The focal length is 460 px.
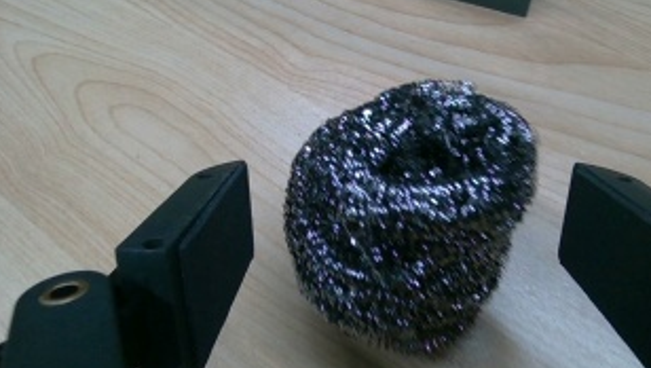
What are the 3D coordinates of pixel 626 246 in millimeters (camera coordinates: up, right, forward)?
(-11, 52, 75)

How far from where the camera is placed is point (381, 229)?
3.80 inches

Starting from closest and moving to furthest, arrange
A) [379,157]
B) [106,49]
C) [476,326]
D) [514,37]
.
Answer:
[379,157]
[476,326]
[514,37]
[106,49]

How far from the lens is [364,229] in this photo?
0.098 meters

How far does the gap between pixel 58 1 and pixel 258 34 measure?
10.2 centimetres

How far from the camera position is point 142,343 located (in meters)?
0.070

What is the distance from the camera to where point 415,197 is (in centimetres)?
9.6

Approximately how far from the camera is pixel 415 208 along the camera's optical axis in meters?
0.094

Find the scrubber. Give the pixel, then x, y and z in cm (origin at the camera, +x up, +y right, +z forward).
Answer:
(408,212), at (-0.6, 1.8, 9.4)

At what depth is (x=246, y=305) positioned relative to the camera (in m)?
0.135

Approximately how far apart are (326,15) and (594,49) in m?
0.111

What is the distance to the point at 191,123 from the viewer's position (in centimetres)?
17.4

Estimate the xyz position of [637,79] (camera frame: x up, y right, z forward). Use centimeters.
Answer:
(3.9, 11.7, 16.0)

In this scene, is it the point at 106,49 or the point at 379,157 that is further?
the point at 106,49

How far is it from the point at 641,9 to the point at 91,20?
0.783 ft

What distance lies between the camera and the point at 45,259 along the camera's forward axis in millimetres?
152

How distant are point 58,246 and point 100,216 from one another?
0.049 ft

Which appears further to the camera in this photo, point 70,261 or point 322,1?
point 322,1
